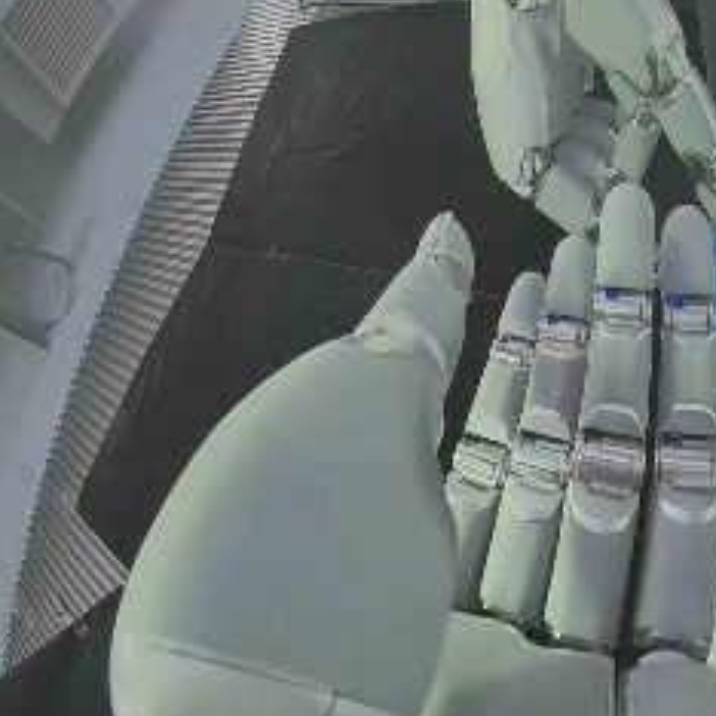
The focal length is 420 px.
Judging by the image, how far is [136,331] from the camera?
1.272 m

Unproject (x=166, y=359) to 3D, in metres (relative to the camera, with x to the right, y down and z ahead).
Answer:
(-0.534, 0.001, 1.091)

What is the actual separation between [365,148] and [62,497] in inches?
53.63

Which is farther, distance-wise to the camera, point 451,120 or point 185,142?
point 185,142

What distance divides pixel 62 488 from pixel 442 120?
5.045 ft

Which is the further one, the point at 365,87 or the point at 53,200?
the point at 53,200

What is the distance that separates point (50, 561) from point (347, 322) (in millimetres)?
1289

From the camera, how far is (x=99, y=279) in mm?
1496

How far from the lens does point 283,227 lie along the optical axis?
3.413 feet

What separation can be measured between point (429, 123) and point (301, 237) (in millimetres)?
383

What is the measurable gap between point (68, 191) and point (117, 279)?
72.1cm

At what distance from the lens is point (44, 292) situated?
1.587 meters

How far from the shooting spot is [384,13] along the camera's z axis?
3.717 ft

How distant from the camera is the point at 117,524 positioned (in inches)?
38.01

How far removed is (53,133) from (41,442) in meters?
1.296

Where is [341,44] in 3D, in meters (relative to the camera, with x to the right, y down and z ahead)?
(-0.066, -0.789, 1.165)

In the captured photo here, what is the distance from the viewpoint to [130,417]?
42.34 inches

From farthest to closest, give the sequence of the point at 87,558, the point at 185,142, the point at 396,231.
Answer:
the point at 185,142 > the point at 87,558 > the point at 396,231

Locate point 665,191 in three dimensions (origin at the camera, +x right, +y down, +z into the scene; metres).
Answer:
(0.592, -0.267, 0.640)

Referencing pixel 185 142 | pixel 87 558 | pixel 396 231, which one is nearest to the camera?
pixel 396 231

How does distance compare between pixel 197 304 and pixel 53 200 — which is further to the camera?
pixel 53 200

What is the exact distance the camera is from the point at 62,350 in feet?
4.832

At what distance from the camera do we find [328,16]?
1249mm
